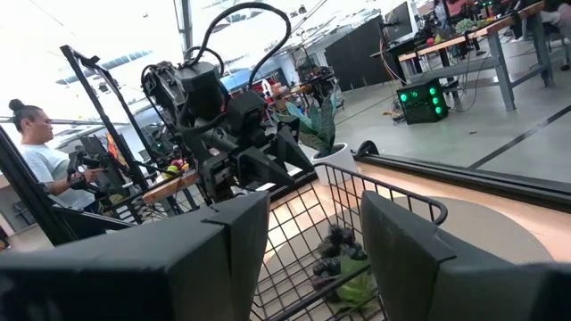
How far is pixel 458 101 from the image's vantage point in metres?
4.506

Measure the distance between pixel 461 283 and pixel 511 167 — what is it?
3.087 meters

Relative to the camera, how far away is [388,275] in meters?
0.075

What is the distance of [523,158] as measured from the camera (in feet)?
8.258

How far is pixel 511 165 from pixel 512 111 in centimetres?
142.3

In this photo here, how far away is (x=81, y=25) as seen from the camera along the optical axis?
409.9cm

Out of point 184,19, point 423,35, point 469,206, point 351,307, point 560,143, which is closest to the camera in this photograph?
point 351,307

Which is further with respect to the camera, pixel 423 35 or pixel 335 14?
pixel 335 14

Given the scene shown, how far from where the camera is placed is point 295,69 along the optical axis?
200.23 inches

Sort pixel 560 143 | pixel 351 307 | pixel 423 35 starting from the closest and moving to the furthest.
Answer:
pixel 351 307, pixel 560 143, pixel 423 35

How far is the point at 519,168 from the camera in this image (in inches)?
94.04

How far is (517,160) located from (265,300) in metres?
2.984

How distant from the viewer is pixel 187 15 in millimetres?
4769

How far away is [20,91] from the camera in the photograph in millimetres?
3838

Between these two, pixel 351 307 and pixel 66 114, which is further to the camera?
pixel 66 114

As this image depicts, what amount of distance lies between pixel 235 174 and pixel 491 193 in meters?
0.384

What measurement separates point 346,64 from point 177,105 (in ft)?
16.776

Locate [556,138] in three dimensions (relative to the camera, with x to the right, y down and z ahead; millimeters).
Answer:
(2474, -192, 2584)

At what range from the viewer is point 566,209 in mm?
338

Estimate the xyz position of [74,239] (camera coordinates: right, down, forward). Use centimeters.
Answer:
(-53.8, 20.5, 73.2)

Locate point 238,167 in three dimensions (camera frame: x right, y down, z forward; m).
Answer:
(-0.062, 0.010, 0.396)

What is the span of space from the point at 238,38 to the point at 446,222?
5.125 metres

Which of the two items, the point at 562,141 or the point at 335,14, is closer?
the point at 562,141
